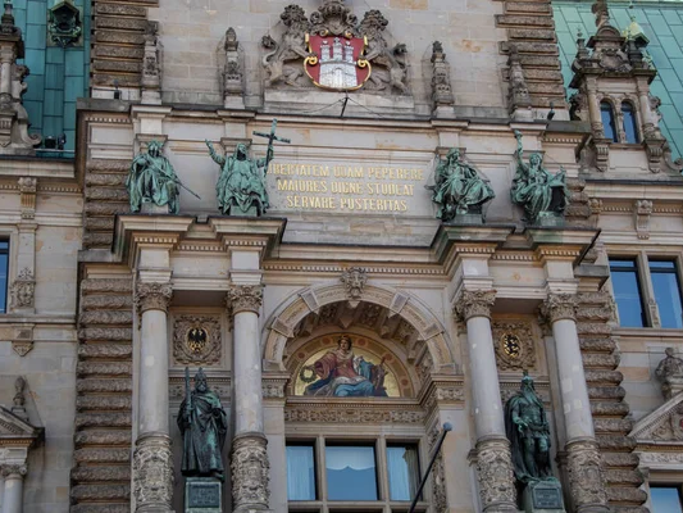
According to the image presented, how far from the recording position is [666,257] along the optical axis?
29295mm

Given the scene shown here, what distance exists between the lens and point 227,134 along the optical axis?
87.1 ft

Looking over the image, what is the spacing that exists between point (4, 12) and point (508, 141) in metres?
10.6

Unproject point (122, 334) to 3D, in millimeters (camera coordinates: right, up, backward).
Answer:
(-3619, -1280, -24649)

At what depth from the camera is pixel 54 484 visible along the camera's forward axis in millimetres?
24303

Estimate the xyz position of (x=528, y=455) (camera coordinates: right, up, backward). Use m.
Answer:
(3.00, -3.19, -23.93)

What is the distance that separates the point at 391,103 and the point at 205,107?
11.5ft

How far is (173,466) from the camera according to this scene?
23.0 m

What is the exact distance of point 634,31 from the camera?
108 ft

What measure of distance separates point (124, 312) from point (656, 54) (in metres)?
15.6

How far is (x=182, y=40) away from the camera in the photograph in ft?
91.2

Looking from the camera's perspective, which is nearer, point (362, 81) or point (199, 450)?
point (199, 450)

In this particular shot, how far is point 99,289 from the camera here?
25.1m

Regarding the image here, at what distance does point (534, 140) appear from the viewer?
27633 millimetres

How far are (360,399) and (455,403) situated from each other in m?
1.75

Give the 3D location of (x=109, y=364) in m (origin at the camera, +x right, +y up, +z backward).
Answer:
(-3.79, -1.77, -24.40)

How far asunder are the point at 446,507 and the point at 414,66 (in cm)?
881

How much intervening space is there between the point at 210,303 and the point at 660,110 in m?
12.6

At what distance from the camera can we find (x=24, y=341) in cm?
2555
